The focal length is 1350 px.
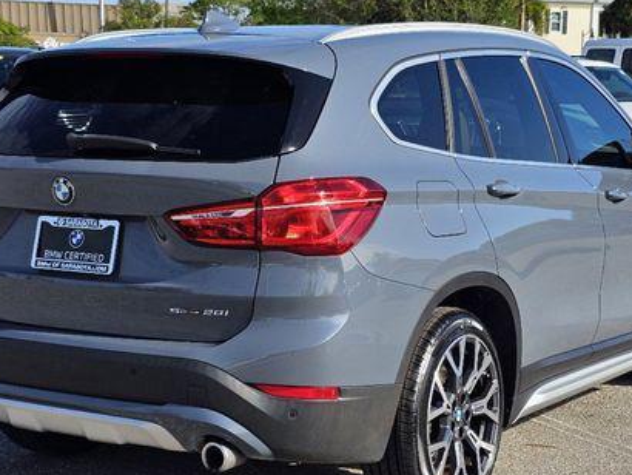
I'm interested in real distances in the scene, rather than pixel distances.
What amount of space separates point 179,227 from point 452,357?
3.60 feet

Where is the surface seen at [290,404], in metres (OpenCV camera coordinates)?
(-0.08, 0.52, 4.16)

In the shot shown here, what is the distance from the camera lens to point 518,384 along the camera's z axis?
5.11 meters

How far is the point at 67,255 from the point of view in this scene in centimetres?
442

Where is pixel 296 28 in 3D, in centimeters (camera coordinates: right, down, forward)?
(-7, -76, 497)

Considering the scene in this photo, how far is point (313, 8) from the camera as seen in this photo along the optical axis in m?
42.1

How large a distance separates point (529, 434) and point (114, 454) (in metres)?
1.82

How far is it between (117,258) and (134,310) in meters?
0.19

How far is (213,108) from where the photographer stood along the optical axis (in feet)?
14.4

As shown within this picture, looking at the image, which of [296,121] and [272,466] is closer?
[296,121]

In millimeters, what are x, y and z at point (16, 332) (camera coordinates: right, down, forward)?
(-990, 313, 4462)

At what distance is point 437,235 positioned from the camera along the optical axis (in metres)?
4.54

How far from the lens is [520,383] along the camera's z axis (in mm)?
5126

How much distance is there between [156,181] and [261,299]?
51 cm

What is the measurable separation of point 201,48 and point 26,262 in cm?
92

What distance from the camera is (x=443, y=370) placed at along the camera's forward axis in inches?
184

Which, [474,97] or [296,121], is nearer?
[296,121]

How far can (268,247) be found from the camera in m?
4.13

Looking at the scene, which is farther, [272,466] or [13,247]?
[272,466]

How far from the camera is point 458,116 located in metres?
4.96

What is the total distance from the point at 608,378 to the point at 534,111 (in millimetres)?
1257
